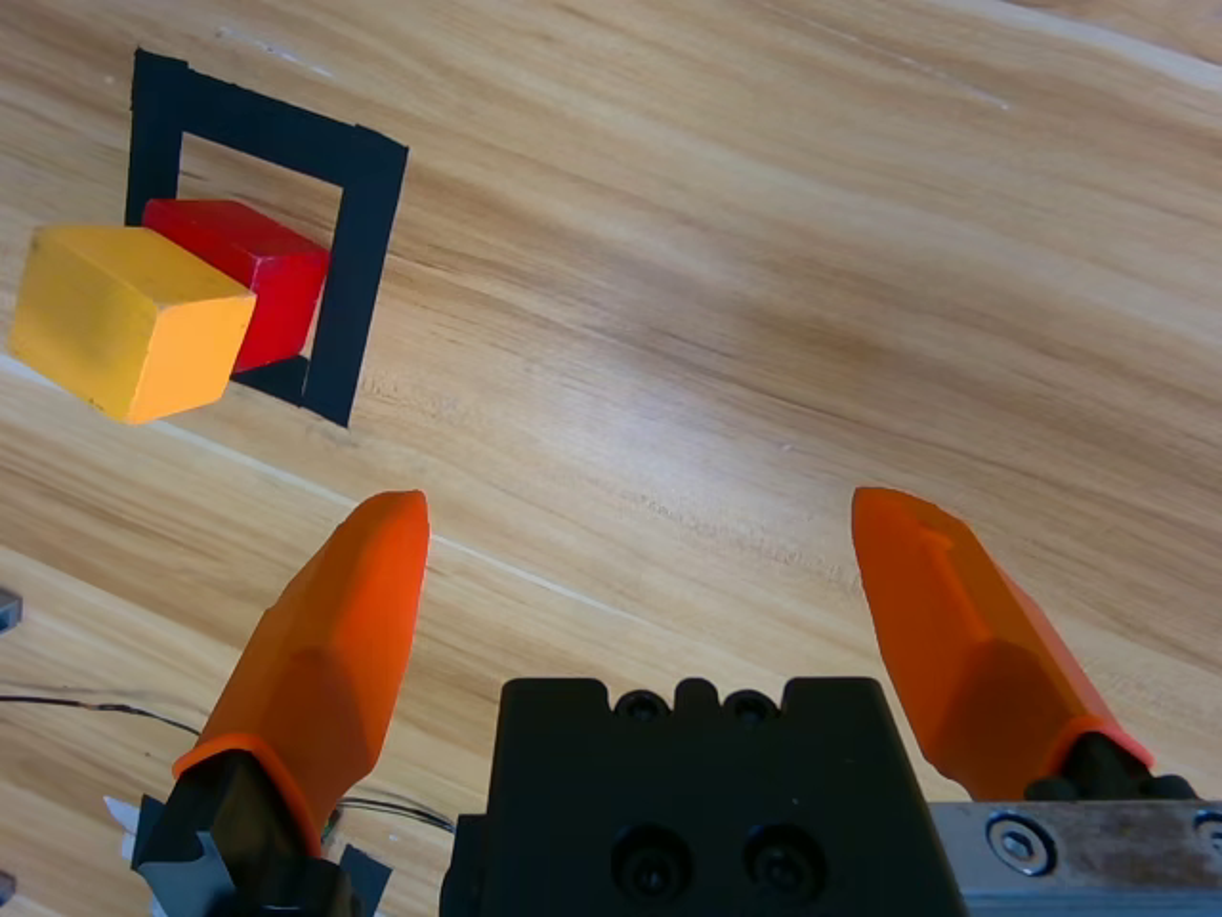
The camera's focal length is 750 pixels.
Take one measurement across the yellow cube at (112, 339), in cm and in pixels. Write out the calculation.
Actual size: about 5.2 cm
Opposite edges: (81, 397), (169, 240)
Apparent size = sqrt((169 - 81)^2 + (397 - 240)^2) = 180 px
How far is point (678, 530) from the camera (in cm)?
26.6
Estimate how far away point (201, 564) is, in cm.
31.6
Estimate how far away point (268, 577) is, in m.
0.31
